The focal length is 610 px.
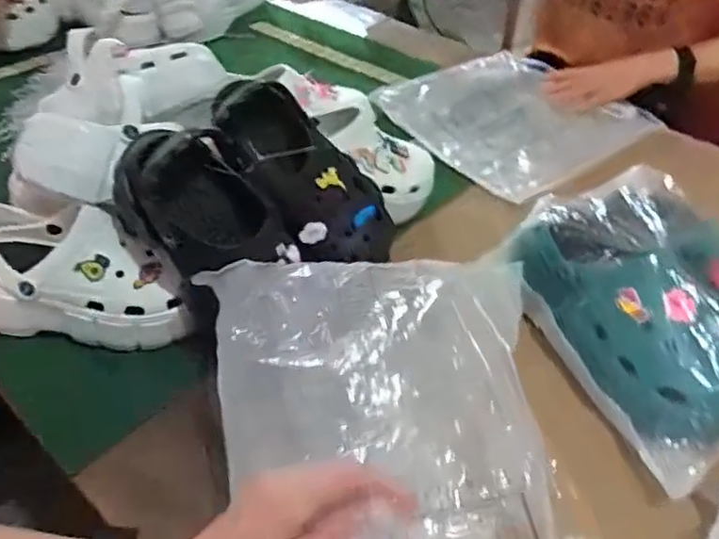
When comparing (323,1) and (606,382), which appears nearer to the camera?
(606,382)

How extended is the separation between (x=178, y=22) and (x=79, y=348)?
2.196ft

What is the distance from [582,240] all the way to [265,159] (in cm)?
31.2

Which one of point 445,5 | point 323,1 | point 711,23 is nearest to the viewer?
point 711,23

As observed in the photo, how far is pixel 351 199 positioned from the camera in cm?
62.9

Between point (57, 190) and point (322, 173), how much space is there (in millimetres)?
250

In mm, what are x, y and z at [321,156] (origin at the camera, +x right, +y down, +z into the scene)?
(-37, -111, 604)

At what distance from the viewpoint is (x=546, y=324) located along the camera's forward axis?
0.585m

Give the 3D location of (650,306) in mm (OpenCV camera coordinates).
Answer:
(252, 32, 552)

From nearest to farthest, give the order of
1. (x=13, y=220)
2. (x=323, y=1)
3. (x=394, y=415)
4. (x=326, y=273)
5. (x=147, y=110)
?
(x=394, y=415)
(x=326, y=273)
(x=13, y=220)
(x=147, y=110)
(x=323, y=1)

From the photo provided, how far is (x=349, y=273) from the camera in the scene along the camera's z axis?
0.531 metres

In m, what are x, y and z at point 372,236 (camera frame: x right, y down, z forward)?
(0.013, -0.034, 0.633)

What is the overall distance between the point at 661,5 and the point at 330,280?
2.551 feet

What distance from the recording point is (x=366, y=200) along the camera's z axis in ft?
2.054

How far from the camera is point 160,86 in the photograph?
0.648 meters

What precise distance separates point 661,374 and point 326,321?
11.29 inches

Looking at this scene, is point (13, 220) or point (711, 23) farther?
point (711, 23)

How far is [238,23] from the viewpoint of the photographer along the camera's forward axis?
1084 mm

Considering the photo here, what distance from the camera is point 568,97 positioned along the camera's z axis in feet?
3.250

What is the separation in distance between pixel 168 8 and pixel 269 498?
903mm

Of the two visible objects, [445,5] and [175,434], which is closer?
[175,434]

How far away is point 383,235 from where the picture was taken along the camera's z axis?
635 mm

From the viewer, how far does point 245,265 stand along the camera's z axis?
513mm
